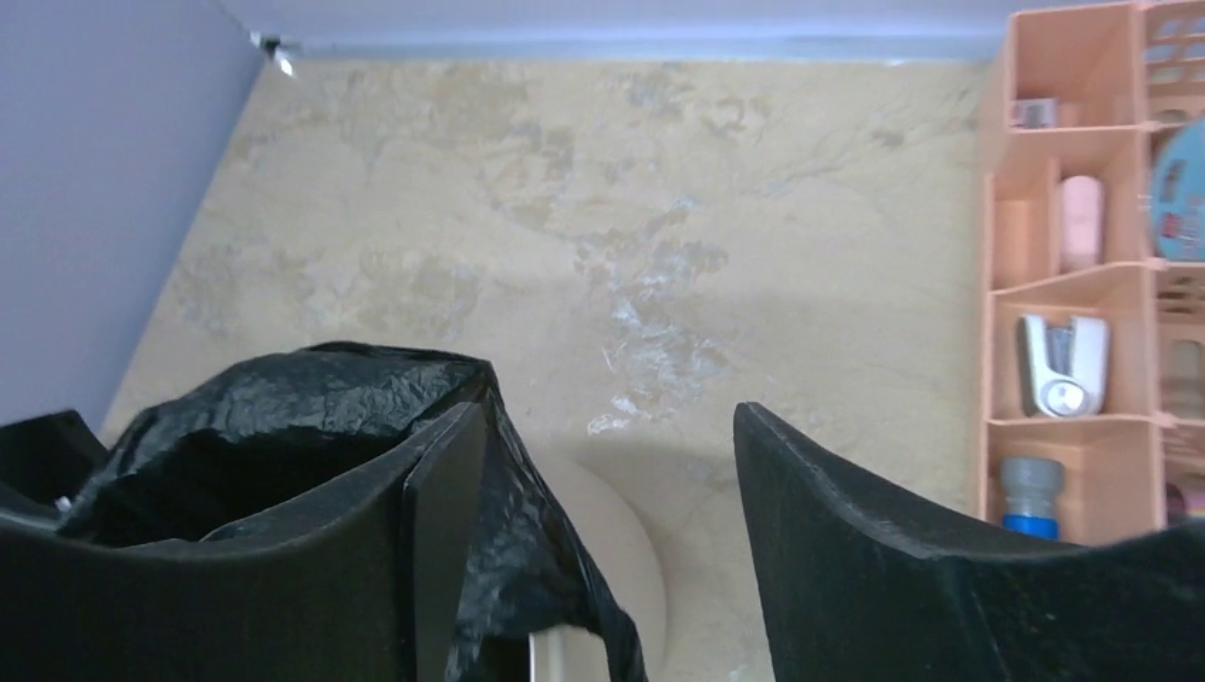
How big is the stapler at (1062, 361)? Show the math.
True size: about 5.2 cm
Opposite edges: (1062, 327), (1062, 417)
Apparent size = 417 - 327 = 90 px
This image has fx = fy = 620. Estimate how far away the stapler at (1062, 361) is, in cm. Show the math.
Distance = focal length * true size / apparent size = 620 * 5.2 / 90 = 35.8 cm
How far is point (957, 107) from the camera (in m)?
0.45
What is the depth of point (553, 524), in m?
0.19
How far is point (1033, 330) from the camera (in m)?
0.35
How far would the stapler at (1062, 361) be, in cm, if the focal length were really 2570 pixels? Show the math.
Distance = focal length * true size / apparent size = 2570 * 5.2 / 90 = 148.5 cm
